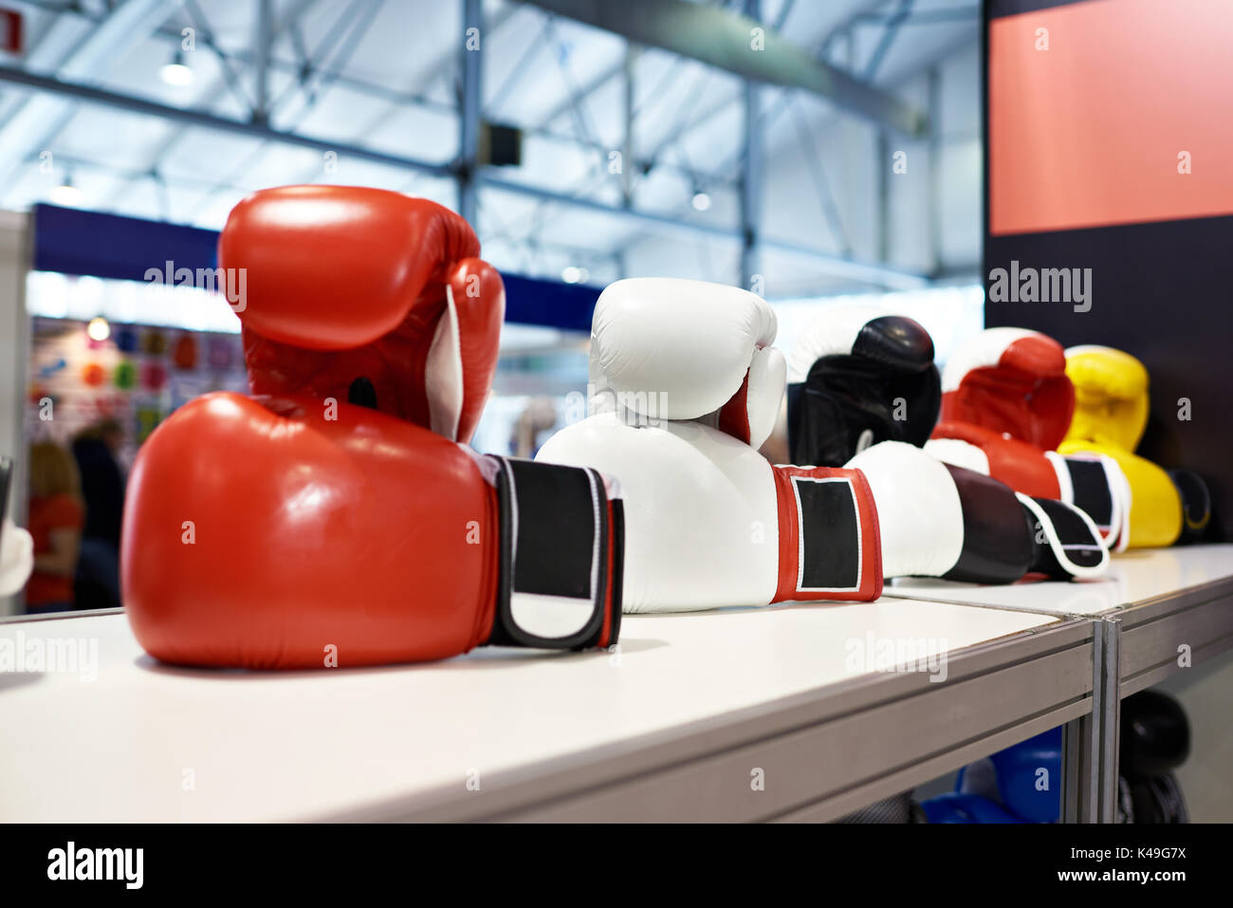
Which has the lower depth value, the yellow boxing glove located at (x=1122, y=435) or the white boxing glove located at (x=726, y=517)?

the white boxing glove

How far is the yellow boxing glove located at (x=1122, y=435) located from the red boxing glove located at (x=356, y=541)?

99cm

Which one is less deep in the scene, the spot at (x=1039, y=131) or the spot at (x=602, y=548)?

the spot at (x=602, y=548)

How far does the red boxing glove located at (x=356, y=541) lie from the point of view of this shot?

85cm

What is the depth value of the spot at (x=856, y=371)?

120cm

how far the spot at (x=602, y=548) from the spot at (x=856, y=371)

38cm

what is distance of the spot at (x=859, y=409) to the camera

121cm

